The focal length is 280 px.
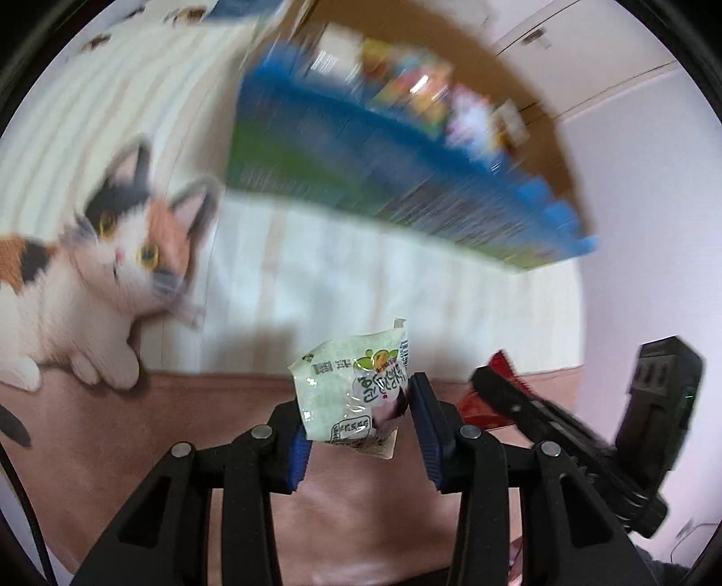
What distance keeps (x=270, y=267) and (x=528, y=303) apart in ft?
1.020

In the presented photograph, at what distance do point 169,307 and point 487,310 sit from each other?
0.944 ft

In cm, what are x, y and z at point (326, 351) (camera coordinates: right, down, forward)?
(-1.2, 1.8, 9.6)

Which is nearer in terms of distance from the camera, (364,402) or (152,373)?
(364,402)

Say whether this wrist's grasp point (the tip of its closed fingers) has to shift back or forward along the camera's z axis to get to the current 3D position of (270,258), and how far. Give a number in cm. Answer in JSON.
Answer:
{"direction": "forward", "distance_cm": 4.4}

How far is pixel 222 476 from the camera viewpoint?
5.9cm

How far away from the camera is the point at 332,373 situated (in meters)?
0.093

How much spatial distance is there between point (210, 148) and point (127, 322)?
0.461 ft

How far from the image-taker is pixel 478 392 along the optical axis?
172mm

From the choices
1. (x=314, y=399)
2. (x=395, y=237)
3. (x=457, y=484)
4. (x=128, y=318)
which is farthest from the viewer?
(x=395, y=237)

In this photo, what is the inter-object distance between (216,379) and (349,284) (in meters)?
0.115

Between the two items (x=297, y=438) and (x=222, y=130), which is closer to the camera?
(x=297, y=438)

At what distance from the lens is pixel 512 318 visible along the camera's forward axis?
297mm

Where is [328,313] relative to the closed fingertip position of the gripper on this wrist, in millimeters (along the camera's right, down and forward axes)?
(-23, -26, 64)

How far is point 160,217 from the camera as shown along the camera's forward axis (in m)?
0.132

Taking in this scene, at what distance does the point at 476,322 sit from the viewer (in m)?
0.267

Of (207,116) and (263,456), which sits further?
(207,116)

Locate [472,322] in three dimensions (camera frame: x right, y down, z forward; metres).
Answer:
(0.111, 0.021, 0.263)

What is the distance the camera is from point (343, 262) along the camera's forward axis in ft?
0.652

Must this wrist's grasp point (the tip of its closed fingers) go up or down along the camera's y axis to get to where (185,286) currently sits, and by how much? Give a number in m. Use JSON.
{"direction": "up", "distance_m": 0.044}

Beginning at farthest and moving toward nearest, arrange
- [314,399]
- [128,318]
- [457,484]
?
[128,318] → [314,399] → [457,484]

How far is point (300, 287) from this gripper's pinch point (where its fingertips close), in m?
0.081

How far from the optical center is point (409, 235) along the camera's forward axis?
0.225 m

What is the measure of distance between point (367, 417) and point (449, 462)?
0.117 feet

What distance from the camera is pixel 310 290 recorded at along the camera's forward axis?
0.188 metres

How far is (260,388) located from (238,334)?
0.042 meters

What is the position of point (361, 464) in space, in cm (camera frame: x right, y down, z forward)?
(0.0, 15.8, 23.7)
